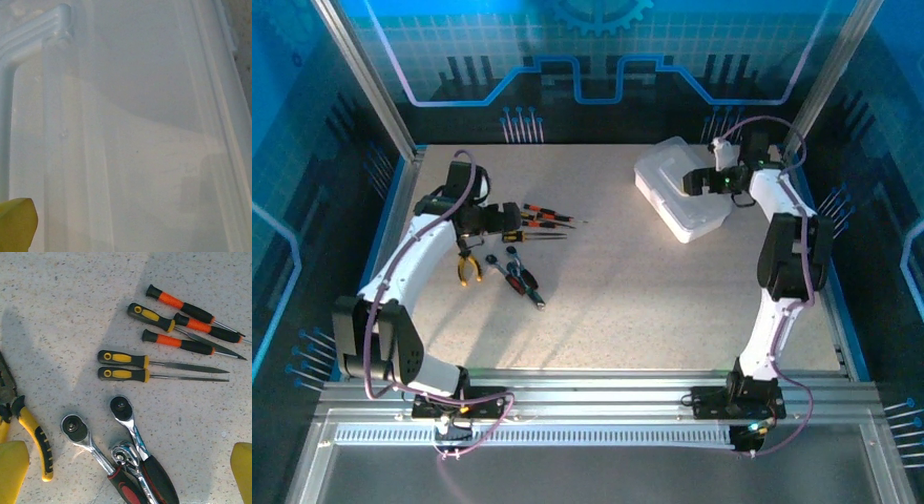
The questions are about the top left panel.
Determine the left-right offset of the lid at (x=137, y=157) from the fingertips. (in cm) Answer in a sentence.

The arm's lateral step to align the jaws with the lid at (x=137, y=157) is 1.2 cm left.

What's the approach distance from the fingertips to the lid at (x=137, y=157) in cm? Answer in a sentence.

For the fingertips to be even with the lid at (x=137, y=157), the arm must advance 10.5 cm.

